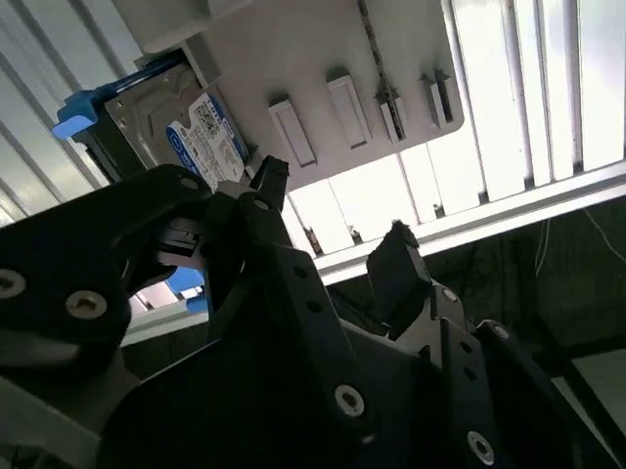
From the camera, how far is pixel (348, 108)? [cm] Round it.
29 centimeters

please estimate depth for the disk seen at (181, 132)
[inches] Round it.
8 inches

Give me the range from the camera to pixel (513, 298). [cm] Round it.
147 centimeters

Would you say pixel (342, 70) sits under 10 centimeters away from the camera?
No

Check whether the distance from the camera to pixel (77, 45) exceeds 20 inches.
No

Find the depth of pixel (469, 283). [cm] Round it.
143 centimeters

